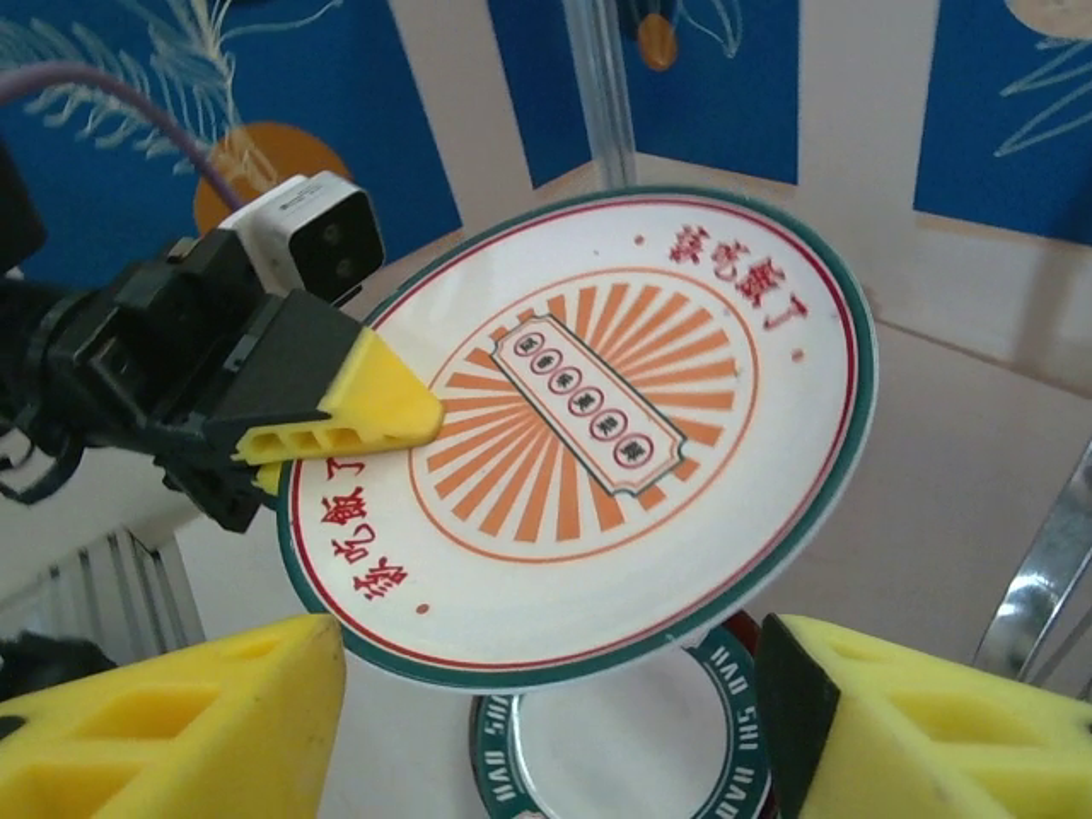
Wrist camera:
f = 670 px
3 inches: is the green-rimmed plate located at x=650, y=357 wider than that? Write 1 for yes and 0 for no.
Answer: 1
